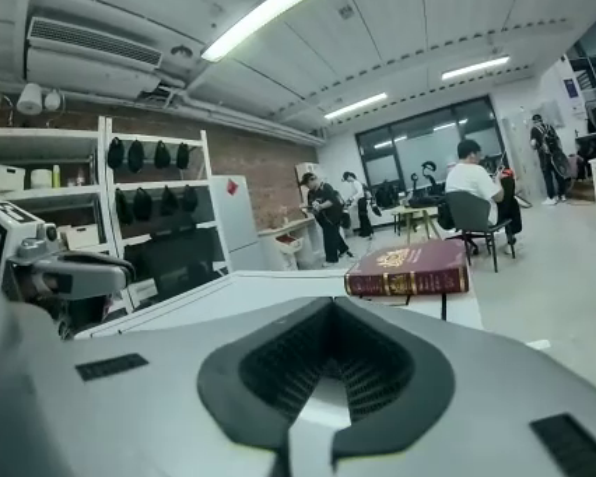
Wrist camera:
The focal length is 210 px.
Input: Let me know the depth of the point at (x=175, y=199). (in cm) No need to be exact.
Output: The depth is 177 cm.
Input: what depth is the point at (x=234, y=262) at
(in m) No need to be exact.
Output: Estimated at 2.39 m.
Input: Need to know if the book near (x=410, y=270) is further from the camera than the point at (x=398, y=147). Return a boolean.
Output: false
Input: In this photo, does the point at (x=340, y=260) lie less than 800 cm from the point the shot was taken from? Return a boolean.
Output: true
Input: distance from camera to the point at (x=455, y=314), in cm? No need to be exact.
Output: The depth is 25 cm.
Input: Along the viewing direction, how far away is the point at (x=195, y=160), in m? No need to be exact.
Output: Maybe 2.31 m.
